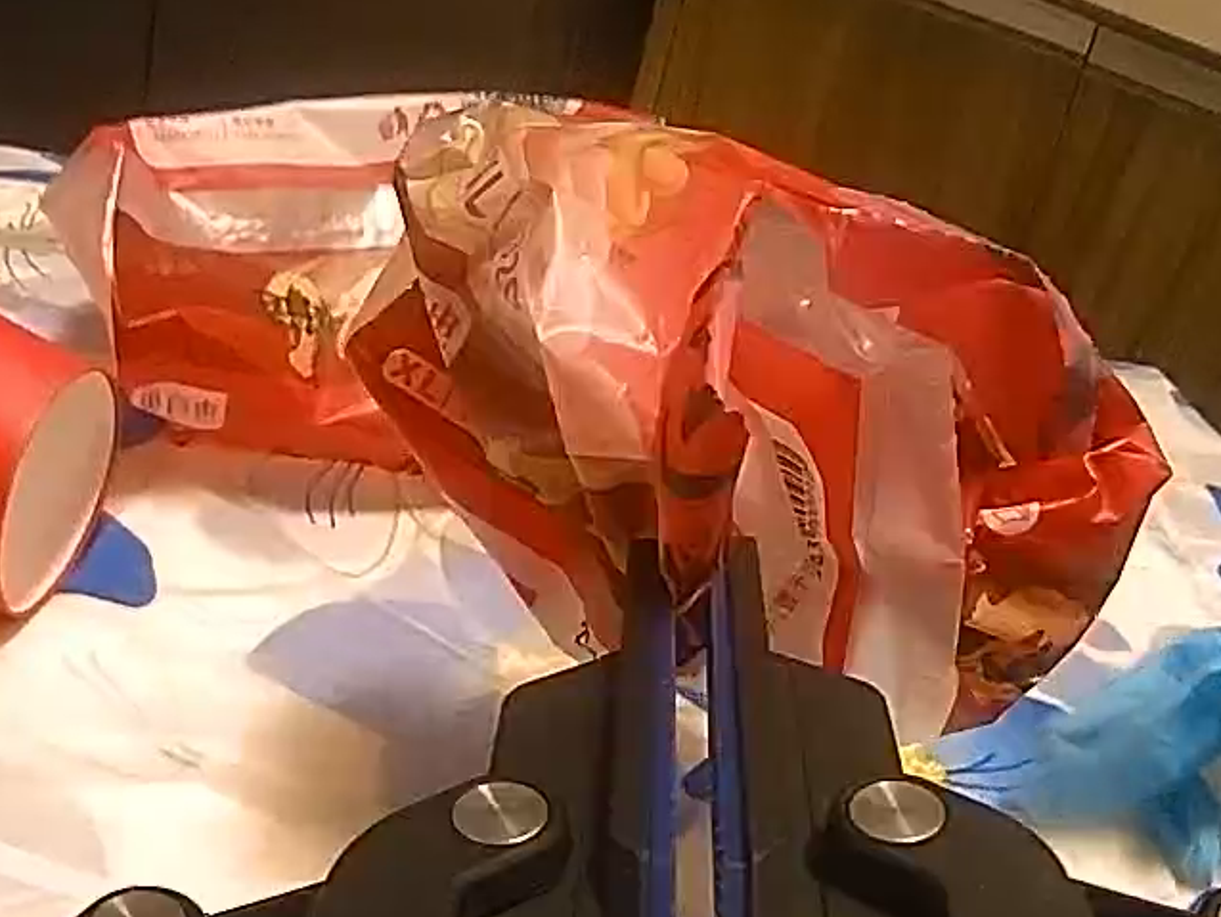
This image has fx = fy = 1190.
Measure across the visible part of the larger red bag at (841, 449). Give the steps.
Physical span ~ 10.5 cm
Endpoints: (363, 309), (1134, 535)
Span in the image = sqrt((1134 - 363)**2 + (535 - 309)**2) = 803 px
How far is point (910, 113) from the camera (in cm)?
84.0
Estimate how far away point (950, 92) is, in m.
0.824
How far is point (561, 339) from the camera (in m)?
0.122
